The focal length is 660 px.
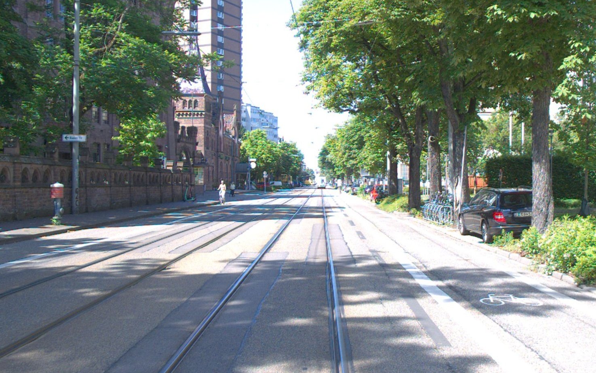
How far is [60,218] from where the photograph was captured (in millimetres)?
22848

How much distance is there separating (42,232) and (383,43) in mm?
17062

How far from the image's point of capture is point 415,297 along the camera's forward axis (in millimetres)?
8803

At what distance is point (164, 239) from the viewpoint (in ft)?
57.6

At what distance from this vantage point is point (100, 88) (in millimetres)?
32519

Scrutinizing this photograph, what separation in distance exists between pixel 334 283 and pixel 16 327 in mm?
4673

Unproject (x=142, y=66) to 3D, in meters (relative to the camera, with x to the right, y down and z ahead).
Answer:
(-8.21, -6.06, 35.20)

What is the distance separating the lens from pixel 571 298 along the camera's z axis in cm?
874

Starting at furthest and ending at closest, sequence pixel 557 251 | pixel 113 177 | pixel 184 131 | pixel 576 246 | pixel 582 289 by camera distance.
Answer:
1. pixel 184 131
2. pixel 113 177
3. pixel 557 251
4. pixel 576 246
5. pixel 582 289

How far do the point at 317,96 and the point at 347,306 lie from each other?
31.7 m

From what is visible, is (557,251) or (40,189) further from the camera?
(40,189)

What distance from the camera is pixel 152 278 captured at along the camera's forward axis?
10404mm

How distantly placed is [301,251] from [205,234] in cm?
573

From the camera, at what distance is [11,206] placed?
23.6 m

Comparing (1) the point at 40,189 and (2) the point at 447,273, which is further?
(1) the point at 40,189

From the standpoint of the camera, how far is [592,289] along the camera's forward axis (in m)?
9.77

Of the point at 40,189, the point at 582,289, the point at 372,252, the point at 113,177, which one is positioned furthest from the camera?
the point at 113,177

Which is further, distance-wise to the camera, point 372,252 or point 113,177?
point 113,177

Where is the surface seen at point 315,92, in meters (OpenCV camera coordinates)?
(1.18, -5.83, 42.82)

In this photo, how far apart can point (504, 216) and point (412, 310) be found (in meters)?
10.0

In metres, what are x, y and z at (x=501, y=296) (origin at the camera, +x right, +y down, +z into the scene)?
(2.81, 1.44, 8.92)

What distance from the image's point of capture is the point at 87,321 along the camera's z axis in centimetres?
728

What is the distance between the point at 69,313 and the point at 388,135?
1505 inches
